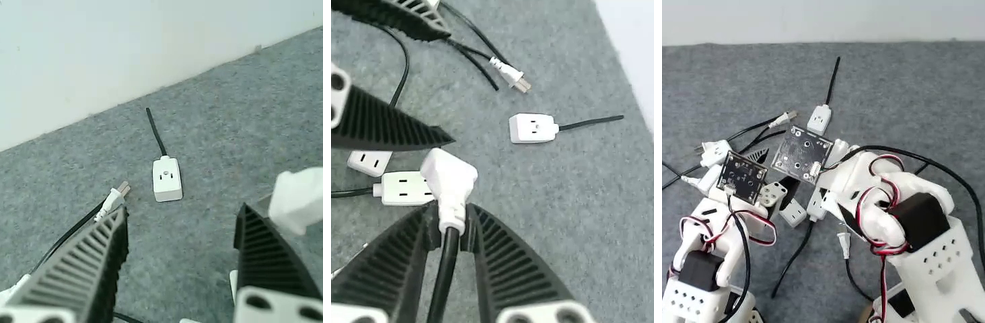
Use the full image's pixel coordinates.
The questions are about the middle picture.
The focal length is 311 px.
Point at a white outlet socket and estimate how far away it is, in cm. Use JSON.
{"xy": [404, 188], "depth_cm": 27.0}
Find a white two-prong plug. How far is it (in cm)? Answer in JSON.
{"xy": [450, 177], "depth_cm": 13.3}
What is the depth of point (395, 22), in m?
0.133
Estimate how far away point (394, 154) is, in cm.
29.2
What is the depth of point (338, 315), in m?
0.069
